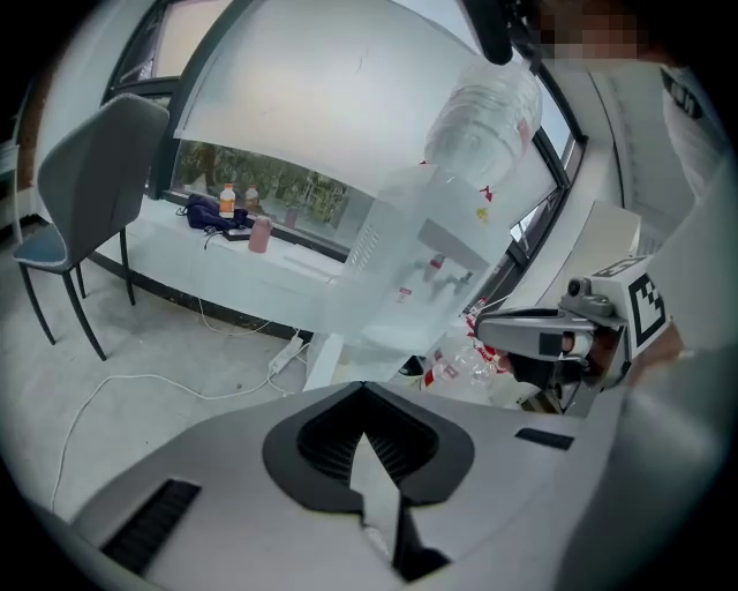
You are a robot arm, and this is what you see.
How much is the distance from point 454,318 to the door at 323,357 in centimetres?
37.6 cm
Between point 368,221 and the door at 323,357, which is nearer the lens?
the door at 323,357
Given 50 cm, is point 464,358 nearer the camera than that?
no
camera to point 528,330 longer than camera to point 497,158?
no
Which one is less deep in the scene, point 465,230 or point 514,289?
point 465,230
Find the real distance, not the image one, between point 368,221 and point 497,158. (Unit: centimetres)
37.7 cm
At what distance from the camera does point 454,318 appear in centimetres?
47.9 cm
Give an estimate of the distance between point 528,330 and point 514,289. (Unit: centimetres)
166.3 cm
